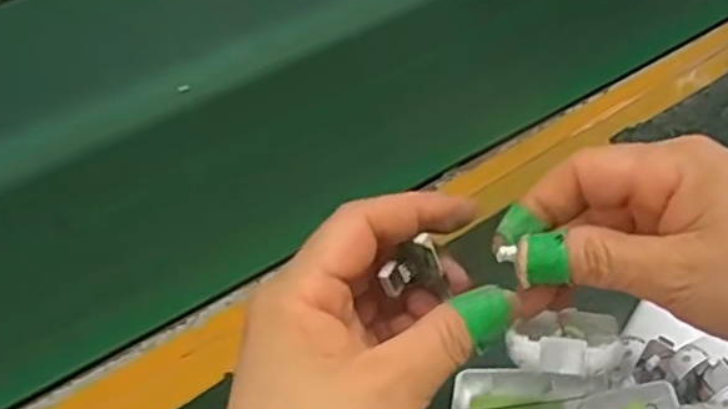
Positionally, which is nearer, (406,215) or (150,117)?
(406,215)

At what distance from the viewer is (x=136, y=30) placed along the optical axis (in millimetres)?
739

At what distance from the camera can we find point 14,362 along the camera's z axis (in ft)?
1.759

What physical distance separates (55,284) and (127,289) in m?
0.043

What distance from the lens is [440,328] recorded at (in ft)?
0.833

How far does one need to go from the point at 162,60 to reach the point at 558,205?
55.5cm

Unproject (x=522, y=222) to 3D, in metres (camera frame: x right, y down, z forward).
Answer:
(0.060, 0.007, 0.276)

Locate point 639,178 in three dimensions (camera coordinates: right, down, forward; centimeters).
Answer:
(9.7, -0.9, 25.3)

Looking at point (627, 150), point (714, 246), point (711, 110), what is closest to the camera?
point (714, 246)

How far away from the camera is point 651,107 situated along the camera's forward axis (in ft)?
1.703

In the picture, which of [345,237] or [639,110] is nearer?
[345,237]

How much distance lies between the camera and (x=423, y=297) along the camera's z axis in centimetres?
29.9

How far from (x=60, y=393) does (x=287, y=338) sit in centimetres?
25.9

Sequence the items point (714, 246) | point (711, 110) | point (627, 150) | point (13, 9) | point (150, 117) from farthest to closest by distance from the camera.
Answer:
1. point (13, 9)
2. point (150, 117)
3. point (711, 110)
4. point (627, 150)
5. point (714, 246)

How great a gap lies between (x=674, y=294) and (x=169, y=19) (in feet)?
1.987

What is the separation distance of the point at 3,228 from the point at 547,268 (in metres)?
0.399

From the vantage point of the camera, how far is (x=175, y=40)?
0.751m

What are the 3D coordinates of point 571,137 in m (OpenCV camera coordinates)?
(0.144, -0.046, 0.506)

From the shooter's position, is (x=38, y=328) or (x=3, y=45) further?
(x=3, y=45)

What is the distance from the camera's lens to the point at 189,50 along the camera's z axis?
0.755m

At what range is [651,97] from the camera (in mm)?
523

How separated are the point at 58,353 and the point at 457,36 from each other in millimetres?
536

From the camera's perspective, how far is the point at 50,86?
0.719 meters
